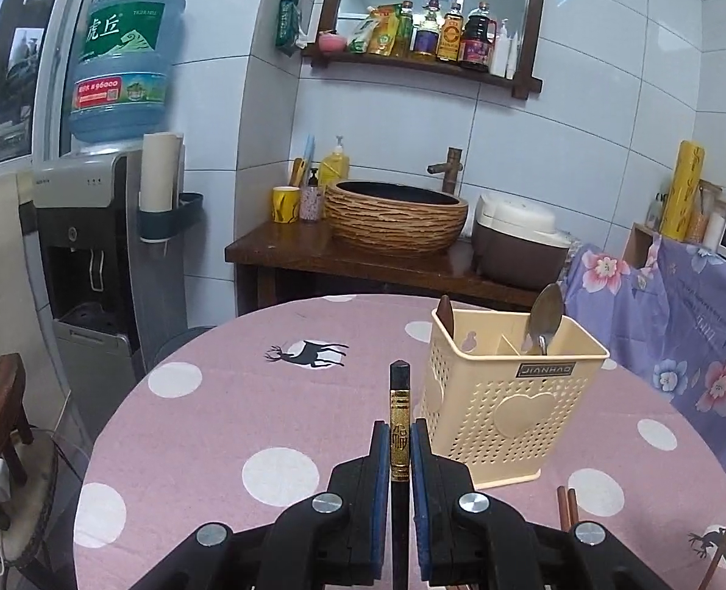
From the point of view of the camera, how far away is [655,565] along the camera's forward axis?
0.638 ft

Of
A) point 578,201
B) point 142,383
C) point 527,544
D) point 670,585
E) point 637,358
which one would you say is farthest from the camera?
point 578,201

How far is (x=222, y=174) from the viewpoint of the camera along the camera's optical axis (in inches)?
34.12

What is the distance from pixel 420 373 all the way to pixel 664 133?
4.482 feet

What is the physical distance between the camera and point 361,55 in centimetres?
98.7

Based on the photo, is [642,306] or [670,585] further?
[642,306]

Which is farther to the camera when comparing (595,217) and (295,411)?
(595,217)

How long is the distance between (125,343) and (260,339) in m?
0.484

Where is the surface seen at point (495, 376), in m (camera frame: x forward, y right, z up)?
(0.241, 0.090, -0.055)

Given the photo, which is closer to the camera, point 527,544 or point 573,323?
point 527,544

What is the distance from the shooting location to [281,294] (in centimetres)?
95.0

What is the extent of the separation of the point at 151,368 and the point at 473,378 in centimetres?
88.1

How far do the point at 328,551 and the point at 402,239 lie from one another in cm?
82.8

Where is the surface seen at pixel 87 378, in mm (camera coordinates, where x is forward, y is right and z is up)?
(812, -774, -202)

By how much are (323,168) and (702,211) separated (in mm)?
1289

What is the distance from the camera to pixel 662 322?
80.3cm

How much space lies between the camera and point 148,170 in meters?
0.654

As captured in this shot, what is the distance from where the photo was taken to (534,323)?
0.298m

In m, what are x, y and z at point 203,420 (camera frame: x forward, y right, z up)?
(0.352, -0.170, -0.126)

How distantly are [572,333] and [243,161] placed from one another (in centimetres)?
86.2

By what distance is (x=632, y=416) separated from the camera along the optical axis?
40.7 cm

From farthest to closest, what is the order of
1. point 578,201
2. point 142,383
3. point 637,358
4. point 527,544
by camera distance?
point 578,201 > point 637,358 > point 142,383 > point 527,544

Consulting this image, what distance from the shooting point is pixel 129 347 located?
2.498 feet
